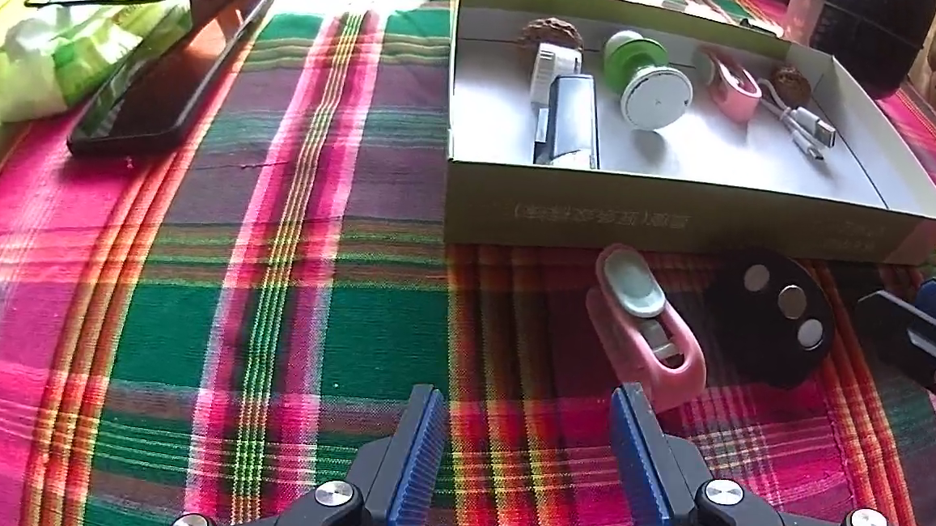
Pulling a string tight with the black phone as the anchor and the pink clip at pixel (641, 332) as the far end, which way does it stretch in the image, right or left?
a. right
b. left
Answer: a. right
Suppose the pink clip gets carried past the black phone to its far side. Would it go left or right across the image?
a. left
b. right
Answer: a. left
